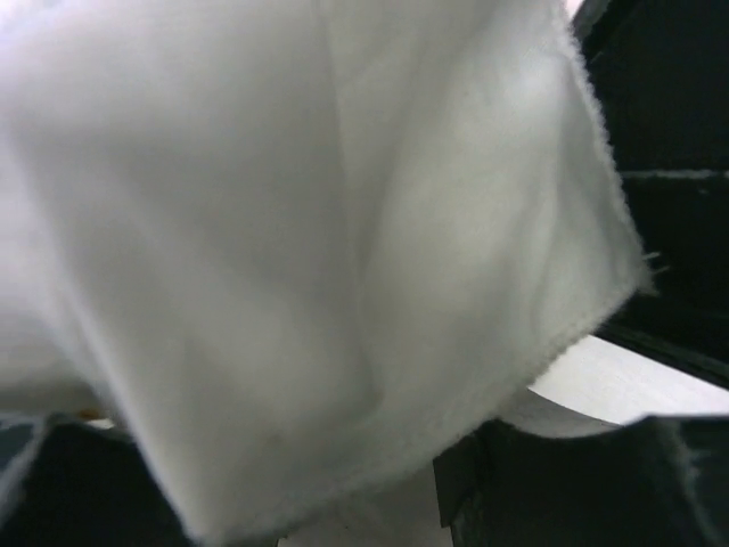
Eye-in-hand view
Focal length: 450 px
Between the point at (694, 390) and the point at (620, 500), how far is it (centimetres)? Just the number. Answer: 12.7
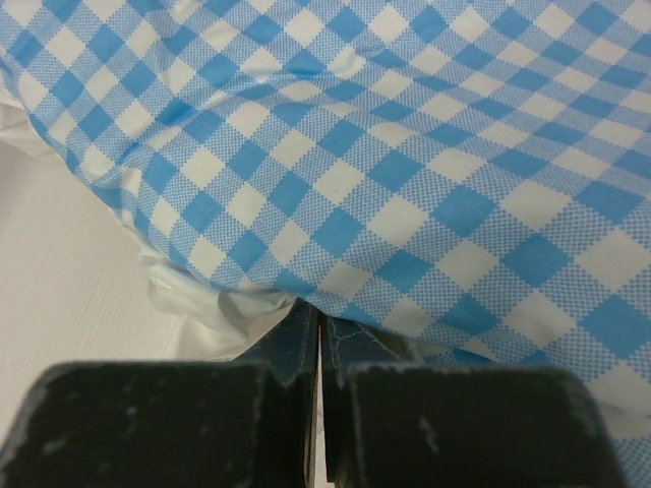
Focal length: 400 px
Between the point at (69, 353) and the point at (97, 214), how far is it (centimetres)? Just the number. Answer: 9.4
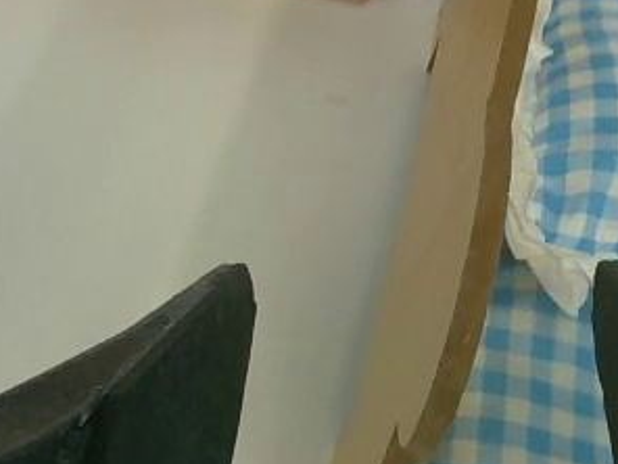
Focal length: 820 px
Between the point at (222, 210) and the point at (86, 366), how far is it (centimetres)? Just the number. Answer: 39.9
